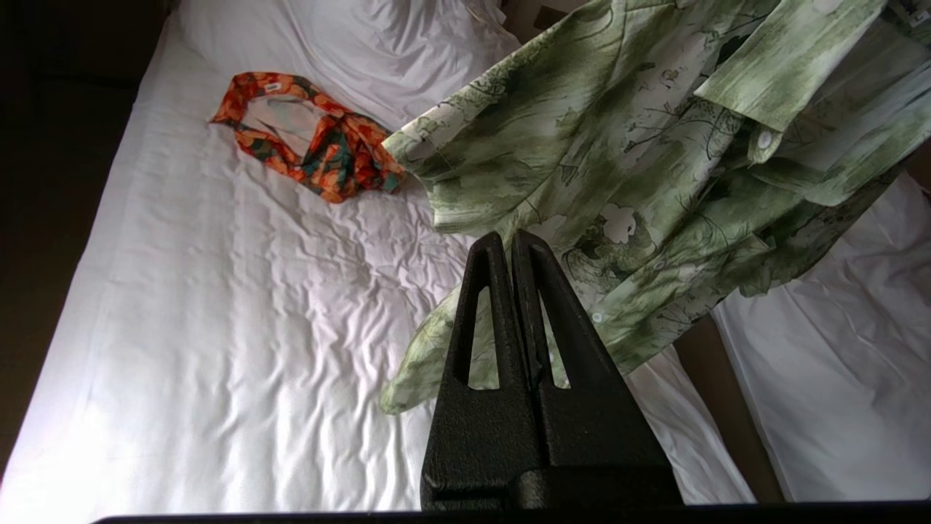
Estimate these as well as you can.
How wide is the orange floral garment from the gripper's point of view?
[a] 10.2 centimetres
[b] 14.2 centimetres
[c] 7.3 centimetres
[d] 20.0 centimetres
d

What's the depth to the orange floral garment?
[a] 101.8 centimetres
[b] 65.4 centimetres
a

